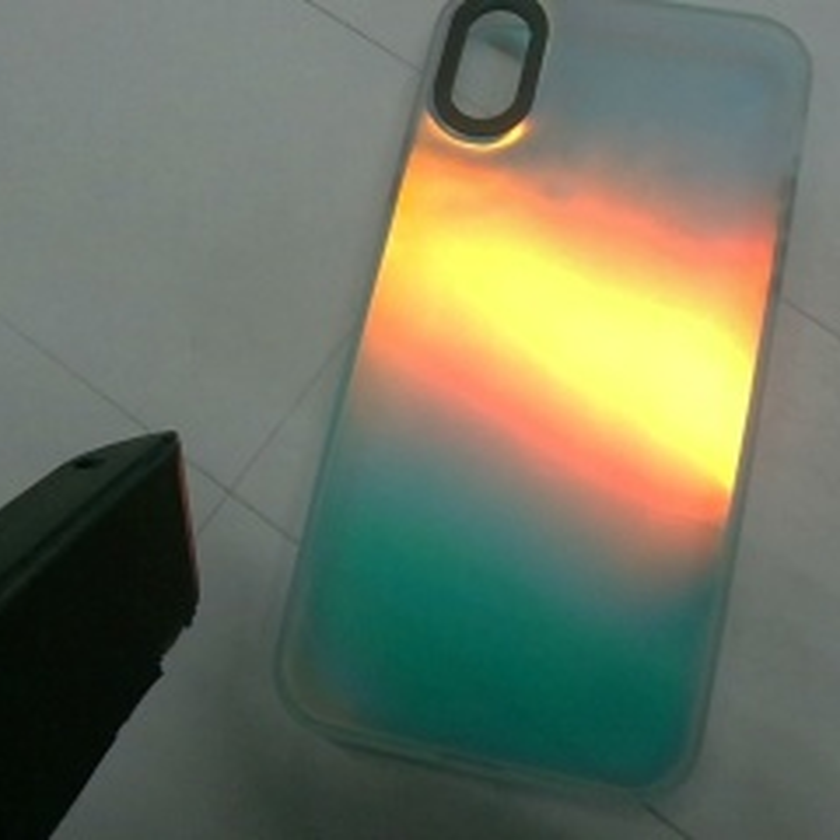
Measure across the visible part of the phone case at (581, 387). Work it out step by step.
True span: about 7.8 cm
Edge pixels: (357, 343), (756, 423)
Span in the image = sqrt((756 - 357)^2 + (423 - 343)^2) = 407 px
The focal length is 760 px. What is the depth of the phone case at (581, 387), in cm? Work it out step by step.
Distance = focal length * true span / span in the image = 760 * 7.8 / 407 = 14.6 cm
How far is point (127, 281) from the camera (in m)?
0.155
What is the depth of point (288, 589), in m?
0.144
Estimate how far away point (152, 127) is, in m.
0.160
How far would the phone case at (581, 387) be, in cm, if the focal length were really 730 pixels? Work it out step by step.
Distance = focal length * true span / span in the image = 730 * 7.8 / 407 = 14.0 cm
